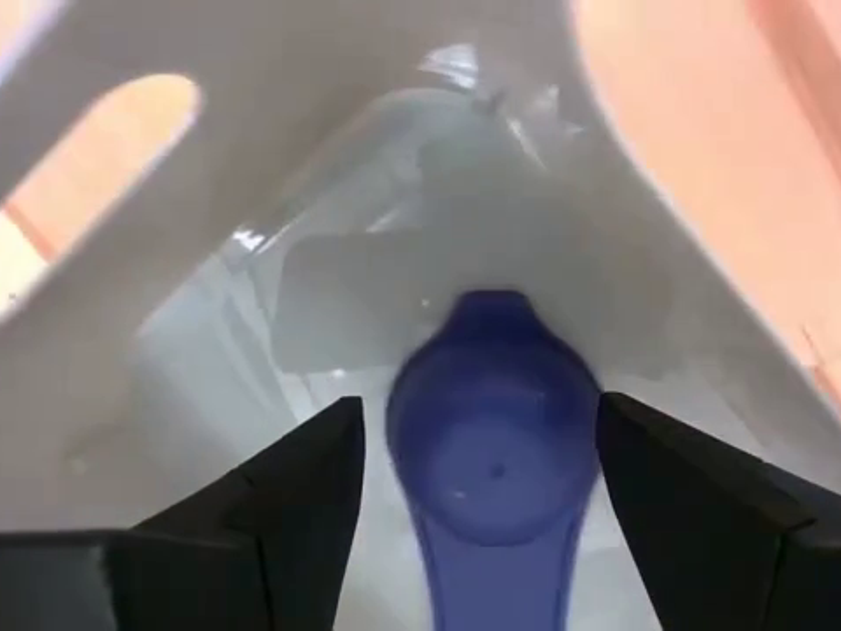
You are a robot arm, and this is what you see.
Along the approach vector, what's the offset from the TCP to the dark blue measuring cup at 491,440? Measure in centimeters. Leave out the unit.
0.7
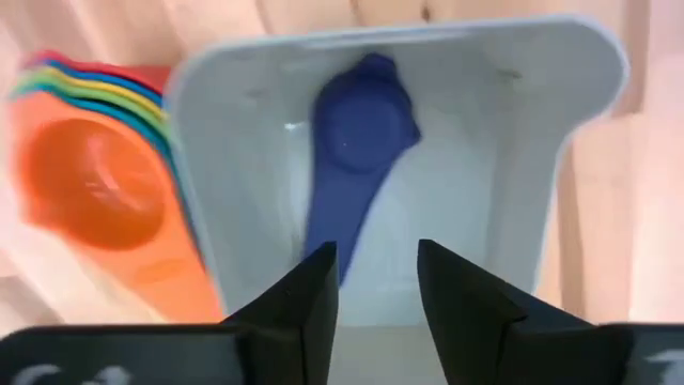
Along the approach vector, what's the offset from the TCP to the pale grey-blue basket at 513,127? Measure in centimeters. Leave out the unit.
8.8
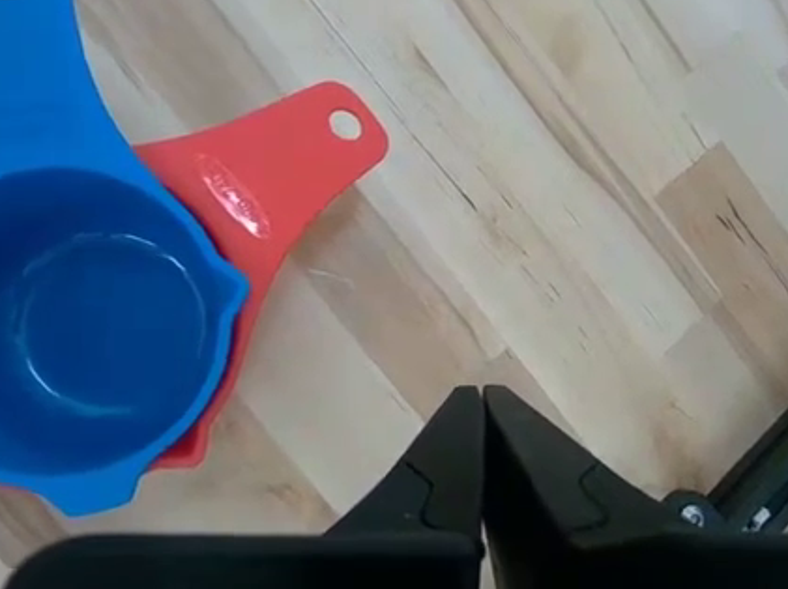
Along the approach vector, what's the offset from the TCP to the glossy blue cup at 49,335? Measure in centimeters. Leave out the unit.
7.5
